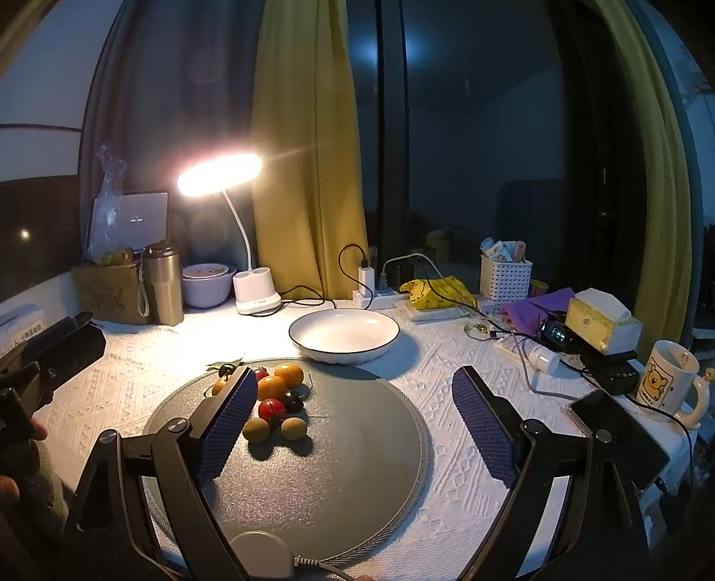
(1) which is nearer, the spot at pixel (x=390, y=112) or the spot at pixel (x=234, y=346)
Solution: spot at pixel (x=234, y=346)
(2) How far does the camera sit from the spot at pixel (x=241, y=298) in cm? Digits only.
Solution: 58.8
(3) Which is closer to where the photo was taken from, the spot at pixel (x=570, y=419) or the spot at pixel (x=280, y=267)?
Solution: spot at pixel (x=570, y=419)
(4) hey which is further back, the spot at pixel (x=245, y=330) or the spot at pixel (x=485, y=124)
Solution: spot at pixel (x=485, y=124)
(5) How distant is the spot at pixel (x=241, y=298) from the spot at pixel (x=280, y=267) in cm? Digits only.
Solution: 11.7
(6) Distance, the spot at pixel (x=485, y=124) to the spot at pixel (x=245, y=330) in cm? Digits only.
Solution: 80.5
(7) Using depth, how far is the spot at pixel (x=570, y=419) from the spot at pixel (x=390, y=112) in cm? Digits only.
Solution: 70.3
